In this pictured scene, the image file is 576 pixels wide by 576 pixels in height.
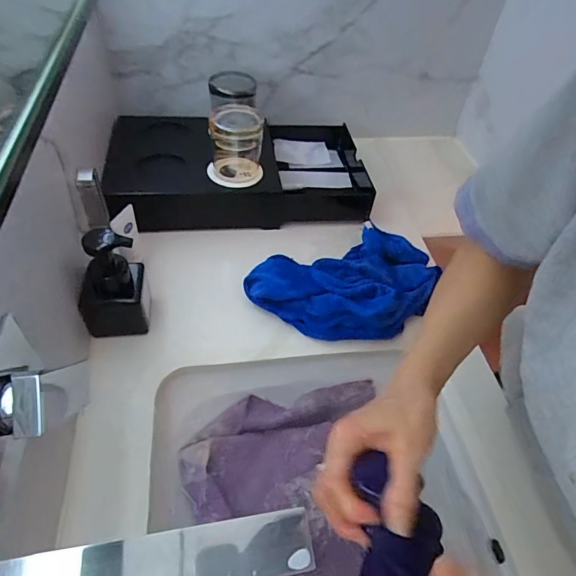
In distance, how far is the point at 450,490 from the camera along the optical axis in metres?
0.508

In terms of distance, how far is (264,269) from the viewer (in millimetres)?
577

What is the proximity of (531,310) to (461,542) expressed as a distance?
0.997ft

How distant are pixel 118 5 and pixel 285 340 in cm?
61.7

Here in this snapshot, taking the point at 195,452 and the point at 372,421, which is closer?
the point at 372,421

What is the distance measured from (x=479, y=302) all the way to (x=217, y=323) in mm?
326

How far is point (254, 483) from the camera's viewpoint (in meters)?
0.485

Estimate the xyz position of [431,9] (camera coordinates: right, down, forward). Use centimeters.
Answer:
(25.1, -48.7, 74.2)

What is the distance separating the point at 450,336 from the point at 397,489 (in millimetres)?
146

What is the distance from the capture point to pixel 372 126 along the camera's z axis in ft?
2.903

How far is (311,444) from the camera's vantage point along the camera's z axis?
521 millimetres

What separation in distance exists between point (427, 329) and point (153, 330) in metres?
0.337

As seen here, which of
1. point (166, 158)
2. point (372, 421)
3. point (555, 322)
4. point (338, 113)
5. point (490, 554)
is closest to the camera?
point (555, 322)

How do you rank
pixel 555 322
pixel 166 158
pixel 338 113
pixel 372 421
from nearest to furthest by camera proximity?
pixel 555 322
pixel 372 421
pixel 166 158
pixel 338 113

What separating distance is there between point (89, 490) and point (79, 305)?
0.202 meters

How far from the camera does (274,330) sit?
564mm

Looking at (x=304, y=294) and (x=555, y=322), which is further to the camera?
(x=304, y=294)

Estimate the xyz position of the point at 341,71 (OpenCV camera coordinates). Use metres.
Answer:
(0.100, -0.405, 0.794)

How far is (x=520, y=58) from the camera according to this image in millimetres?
811

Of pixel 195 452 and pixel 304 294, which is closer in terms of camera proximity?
pixel 195 452

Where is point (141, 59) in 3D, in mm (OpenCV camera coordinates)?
(-255, -396, 735)

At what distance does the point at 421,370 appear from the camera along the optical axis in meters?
0.361

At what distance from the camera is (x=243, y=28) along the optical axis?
728 mm
